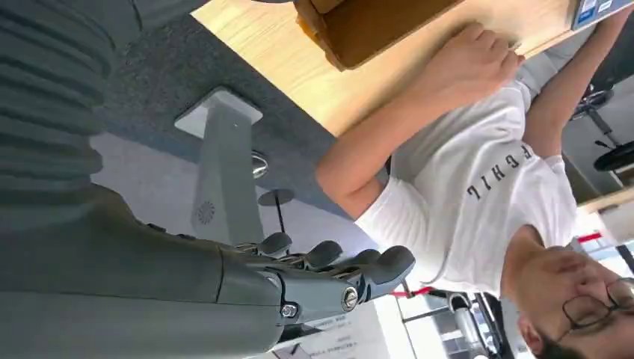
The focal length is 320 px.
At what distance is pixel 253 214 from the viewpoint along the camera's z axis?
132.5cm

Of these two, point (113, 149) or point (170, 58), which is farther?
point (113, 149)

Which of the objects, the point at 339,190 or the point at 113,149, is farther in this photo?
the point at 113,149

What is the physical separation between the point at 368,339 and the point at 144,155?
175.51 inches

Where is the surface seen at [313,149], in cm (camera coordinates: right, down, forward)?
(-2.5, -19.9, 205.9)

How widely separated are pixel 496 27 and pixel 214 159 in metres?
1.12

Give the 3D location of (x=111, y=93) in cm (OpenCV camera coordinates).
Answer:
(-82.4, -35.4, 128.4)

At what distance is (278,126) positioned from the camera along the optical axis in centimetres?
175.4

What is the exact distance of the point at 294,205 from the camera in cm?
280.5

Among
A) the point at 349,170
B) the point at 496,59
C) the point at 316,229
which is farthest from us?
the point at 316,229

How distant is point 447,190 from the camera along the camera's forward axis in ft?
2.27

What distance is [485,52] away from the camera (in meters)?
0.42

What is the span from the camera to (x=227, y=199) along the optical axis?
4.106ft

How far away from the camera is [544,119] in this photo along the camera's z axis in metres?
0.80

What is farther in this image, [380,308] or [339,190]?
[380,308]

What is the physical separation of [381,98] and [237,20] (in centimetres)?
25.2

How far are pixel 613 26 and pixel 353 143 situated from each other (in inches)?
28.01

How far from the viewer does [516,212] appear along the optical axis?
686mm

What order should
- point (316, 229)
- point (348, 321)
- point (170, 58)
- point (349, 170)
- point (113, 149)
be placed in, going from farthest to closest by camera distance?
point (348, 321), point (316, 229), point (113, 149), point (170, 58), point (349, 170)

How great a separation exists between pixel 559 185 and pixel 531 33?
1.460 ft

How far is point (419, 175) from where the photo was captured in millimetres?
726

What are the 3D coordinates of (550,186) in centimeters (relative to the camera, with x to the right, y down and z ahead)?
(53.0, 1.2, 73.0)

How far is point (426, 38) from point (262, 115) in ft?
4.12
